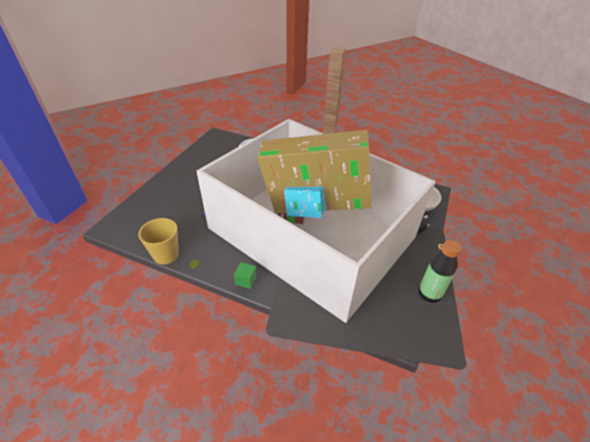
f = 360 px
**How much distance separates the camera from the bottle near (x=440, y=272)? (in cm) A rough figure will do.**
~67cm.

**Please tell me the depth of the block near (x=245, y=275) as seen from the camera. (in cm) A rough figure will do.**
~73cm.

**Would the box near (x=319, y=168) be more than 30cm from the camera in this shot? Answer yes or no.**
Yes.

